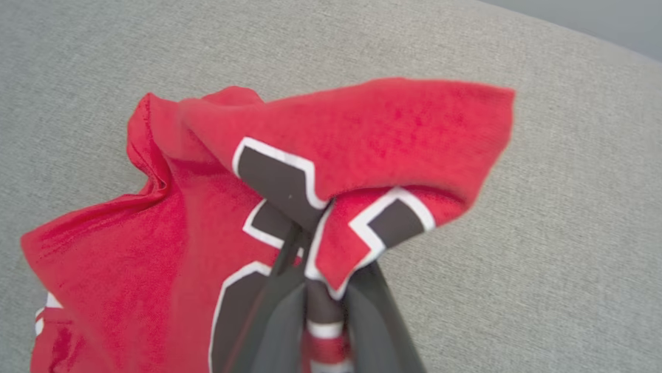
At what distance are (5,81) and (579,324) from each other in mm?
425

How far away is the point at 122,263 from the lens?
19.1 centimetres

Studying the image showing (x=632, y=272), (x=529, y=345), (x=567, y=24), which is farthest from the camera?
(x=567, y=24)

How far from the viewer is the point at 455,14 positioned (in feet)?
1.092

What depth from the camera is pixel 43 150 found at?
0.759 feet

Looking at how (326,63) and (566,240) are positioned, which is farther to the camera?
(326,63)

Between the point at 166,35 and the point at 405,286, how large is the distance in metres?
0.257

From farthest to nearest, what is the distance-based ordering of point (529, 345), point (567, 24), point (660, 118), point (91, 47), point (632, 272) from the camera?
point (567, 24) > point (660, 118) > point (91, 47) > point (632, 272) > point (529, 345)

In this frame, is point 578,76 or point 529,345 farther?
point 578,76

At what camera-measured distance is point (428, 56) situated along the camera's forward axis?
29.9 centimetres

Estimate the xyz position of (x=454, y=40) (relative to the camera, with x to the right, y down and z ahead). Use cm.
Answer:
(10.4, -12.4, 31.3)

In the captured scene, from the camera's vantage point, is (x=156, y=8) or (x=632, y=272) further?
(x=156, y=8)

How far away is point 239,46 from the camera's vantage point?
28.0 centimetres

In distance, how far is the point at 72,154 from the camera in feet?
0.760

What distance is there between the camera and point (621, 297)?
0.234 m

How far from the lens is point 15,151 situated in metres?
0.230

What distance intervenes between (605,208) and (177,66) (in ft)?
1.064

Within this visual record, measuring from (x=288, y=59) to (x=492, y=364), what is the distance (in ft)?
0.806

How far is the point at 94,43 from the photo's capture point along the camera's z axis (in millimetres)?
269

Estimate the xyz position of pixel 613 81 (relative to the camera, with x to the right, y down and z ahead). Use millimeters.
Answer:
(241, -90, 316)

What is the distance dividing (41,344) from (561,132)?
0.367 meters

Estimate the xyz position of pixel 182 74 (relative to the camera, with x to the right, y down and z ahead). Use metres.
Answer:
(-0.111, -0.084, 0.264)

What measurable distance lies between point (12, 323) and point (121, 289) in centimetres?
7.9
